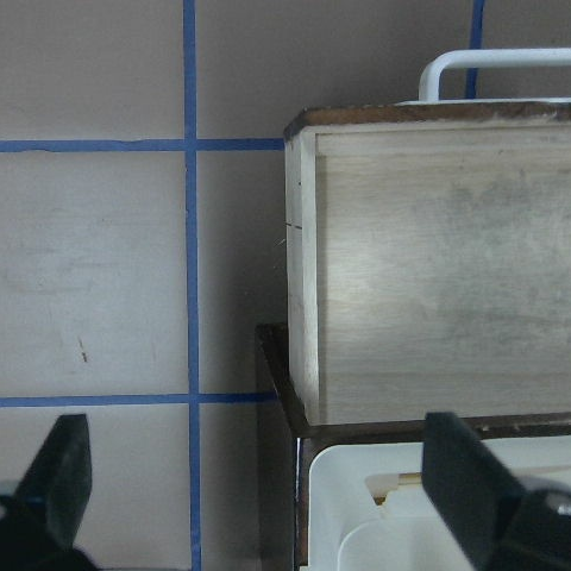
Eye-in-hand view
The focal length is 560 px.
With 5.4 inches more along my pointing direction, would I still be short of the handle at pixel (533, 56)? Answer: Yep
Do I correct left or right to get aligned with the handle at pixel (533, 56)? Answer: Right
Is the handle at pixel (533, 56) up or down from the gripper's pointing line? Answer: Up
